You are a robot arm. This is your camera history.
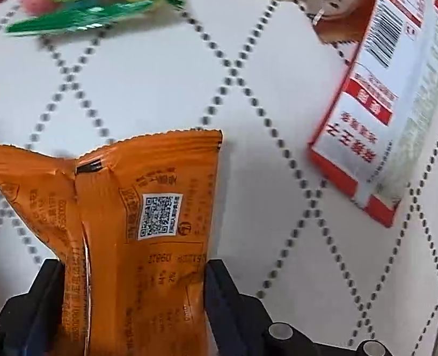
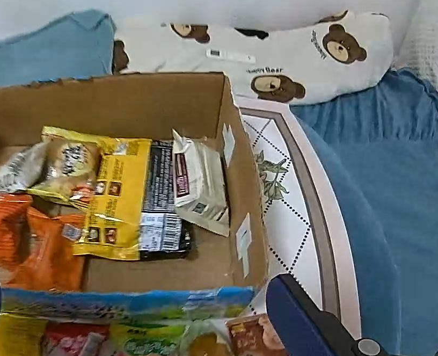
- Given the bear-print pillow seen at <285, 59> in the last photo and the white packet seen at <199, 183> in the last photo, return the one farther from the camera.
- The bear-print pillow lies farther out.
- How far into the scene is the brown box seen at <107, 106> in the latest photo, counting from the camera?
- About 37.3 cm from the camera.
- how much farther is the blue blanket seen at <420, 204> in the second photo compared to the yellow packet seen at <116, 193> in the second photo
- Around 46.5 cm, I think.
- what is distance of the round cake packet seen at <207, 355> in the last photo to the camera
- 28.5 cm.
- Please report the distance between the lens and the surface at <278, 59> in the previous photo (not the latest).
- I'd say 14.1 cm.
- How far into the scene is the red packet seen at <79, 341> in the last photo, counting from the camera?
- It's 27.7 cm away.
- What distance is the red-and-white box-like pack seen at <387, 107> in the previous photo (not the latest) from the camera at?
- The camera is 14.4 cm from the red-and-white box-like pack seen at <387, 107> in the previous photo (not the latest).
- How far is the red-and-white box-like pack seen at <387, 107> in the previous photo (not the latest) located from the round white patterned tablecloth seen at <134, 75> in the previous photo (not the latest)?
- Looks like 11.9 cm.
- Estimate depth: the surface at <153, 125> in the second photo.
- Roughly 40.7 cm from the viewpoint.
